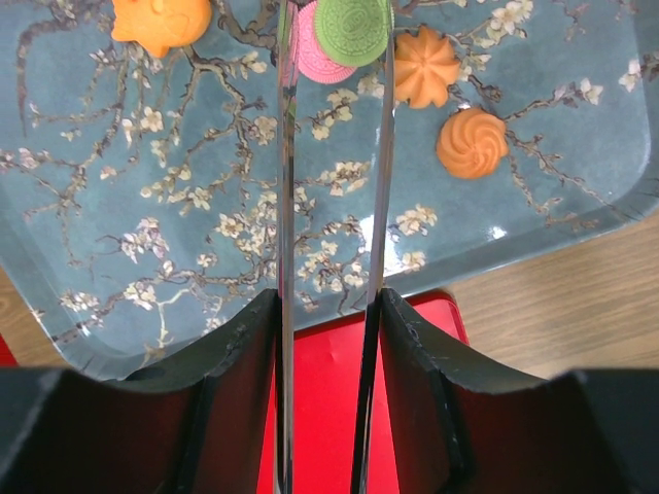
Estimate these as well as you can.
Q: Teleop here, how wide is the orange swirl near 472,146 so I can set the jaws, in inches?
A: 1.5 in.
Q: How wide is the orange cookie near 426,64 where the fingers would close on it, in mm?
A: 36 mm.
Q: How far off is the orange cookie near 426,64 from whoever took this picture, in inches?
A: 8.8 in.
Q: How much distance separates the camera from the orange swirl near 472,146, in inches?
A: 9.2 in.
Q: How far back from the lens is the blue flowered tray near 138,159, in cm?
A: 26.9 cm.
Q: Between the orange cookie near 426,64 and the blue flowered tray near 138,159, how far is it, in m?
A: 0.194 m.
